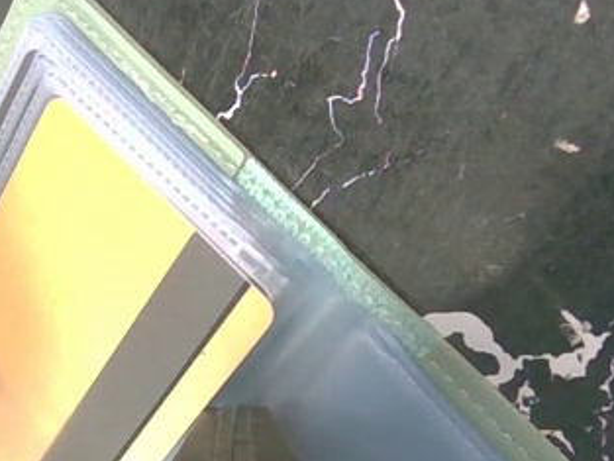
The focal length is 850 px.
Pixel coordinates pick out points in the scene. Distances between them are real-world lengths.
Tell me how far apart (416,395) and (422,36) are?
55 mm

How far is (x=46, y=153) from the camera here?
0.155 meters

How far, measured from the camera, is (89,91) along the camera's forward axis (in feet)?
0.499

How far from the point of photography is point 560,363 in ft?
0.415

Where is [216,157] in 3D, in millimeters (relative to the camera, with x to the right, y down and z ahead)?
(-16, -12, 146)

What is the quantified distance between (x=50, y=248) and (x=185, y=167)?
0.105 ft

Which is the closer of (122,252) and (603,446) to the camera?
(603,446)

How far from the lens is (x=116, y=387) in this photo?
0.151m

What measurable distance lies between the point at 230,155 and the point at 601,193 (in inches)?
2.35

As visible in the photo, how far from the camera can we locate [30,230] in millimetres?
157

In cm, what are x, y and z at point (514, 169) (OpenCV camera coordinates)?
(3.0, -0.8, 12.7)

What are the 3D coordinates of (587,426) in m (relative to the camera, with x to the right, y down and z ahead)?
(0.041, 0.029, 0.126)

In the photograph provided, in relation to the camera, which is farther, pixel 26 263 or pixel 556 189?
pixel 26 263

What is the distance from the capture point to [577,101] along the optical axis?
12.2 centimetres

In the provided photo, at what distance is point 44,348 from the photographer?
0.157 meters

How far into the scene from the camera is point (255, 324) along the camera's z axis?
14.0 cm

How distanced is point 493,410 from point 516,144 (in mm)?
40

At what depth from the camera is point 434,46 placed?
13.0 centimetres

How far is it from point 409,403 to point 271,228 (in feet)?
0.118

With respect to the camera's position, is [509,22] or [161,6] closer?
[509,22]

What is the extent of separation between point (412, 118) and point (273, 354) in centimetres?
4.4
